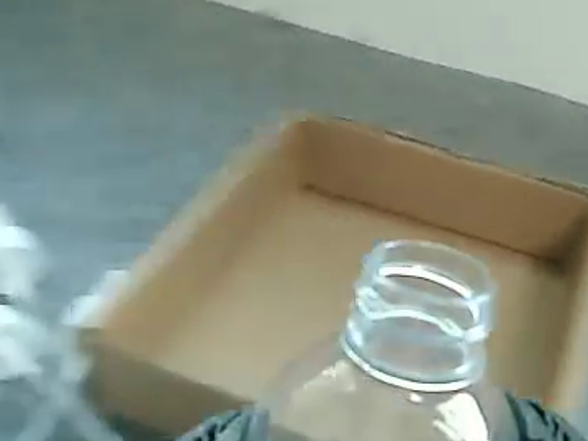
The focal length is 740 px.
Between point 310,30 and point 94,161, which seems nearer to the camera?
point 94,161

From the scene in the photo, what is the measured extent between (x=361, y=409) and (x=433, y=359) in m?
0.01

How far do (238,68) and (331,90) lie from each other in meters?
0.06

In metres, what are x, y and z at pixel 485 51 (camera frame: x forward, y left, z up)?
(0.456, -0.119, 0.105)

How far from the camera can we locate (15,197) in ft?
1.16

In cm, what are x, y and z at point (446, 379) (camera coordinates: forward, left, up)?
(10.7, -2.2, -2.4)

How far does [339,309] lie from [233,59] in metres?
0.22

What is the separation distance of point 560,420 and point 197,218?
0.642ft

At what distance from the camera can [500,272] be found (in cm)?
32.1

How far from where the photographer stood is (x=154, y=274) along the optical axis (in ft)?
0.85

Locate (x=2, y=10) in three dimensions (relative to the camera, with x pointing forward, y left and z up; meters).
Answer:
(0.496, 0.175, 0.127)

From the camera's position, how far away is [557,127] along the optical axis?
42.4 centimetres

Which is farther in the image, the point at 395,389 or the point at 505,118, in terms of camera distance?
the point at 505,118

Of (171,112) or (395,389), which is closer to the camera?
(395,389)

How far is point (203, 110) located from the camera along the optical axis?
1.375 feet

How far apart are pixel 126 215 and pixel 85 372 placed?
10.6 centimetres

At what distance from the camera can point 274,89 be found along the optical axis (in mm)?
441

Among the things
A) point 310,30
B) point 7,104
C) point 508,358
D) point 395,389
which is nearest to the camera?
point 395,389

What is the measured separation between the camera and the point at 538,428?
0.345ft

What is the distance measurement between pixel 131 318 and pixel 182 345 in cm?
4.0

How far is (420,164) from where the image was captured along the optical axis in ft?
1.07

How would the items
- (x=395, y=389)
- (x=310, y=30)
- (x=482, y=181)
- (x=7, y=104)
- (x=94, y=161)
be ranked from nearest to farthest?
(x=395, y=389) → (x=482, y=181) → (x=94, y=161) → (x=7, y=104) → (x=310, y=30)

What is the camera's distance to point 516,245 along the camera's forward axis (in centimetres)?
32.8
